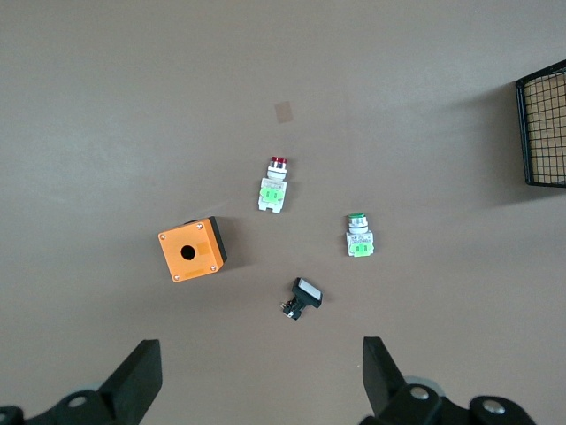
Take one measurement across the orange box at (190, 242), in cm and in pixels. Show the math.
Physical span ≈ 7.7 cm
Edge pixels: (185, 224), (201, 275)
Span in pixels = sqrt((201 - 185)^2 + (275 - 224)^2) = 53 px
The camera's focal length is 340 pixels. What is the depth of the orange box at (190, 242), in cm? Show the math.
Distance = focal length * physical span / span in pixels = 340 * 7.7 / 53 = 49.4 cm
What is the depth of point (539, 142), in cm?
49.0
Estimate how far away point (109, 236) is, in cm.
56.3
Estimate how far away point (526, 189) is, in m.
0.520
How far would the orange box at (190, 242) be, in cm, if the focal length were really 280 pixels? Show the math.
Distance = focal length * physical span / span in pixels = 280 * 7.7 / 53 = 40.7 cm
